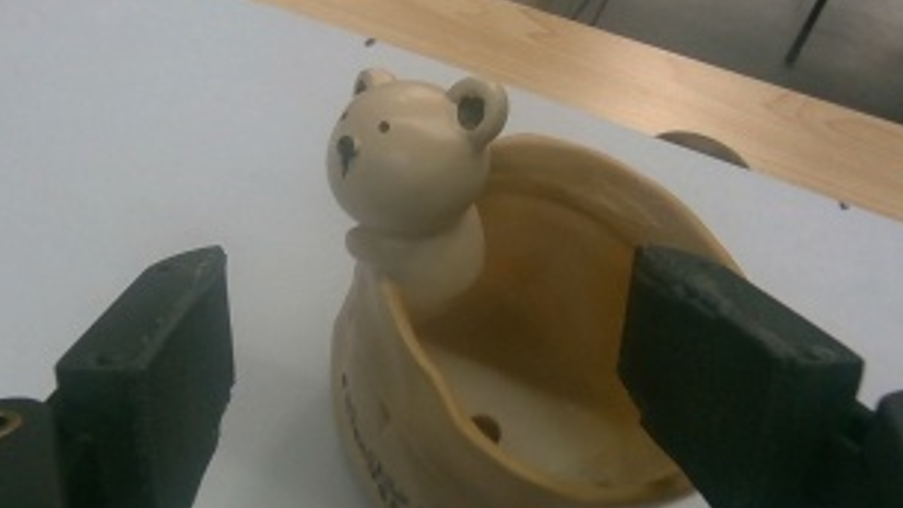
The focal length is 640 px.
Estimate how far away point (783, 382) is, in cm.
6.9
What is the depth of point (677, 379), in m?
0.09
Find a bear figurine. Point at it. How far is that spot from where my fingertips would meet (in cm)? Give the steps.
Where the fingertips would meet: pixel (433, 332), depth ~ 11.2 cm
Bear figurine: pixel (417, 131), depth ~ 9.2 cm
Ahead = object depth - fingertip depth = 9.2 - 11.2 = -2.0 cm
Right of the fingertips ~ -0.4 cm
Down from the fingertips ~ -3.0 cm
Distance = sqrt(ahead**2 + right**2 + down**2) = sqrt((-2.0)**2 + (-0.4)**2 + (-3.0)**2) = 3.6 cm
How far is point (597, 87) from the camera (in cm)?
31.1
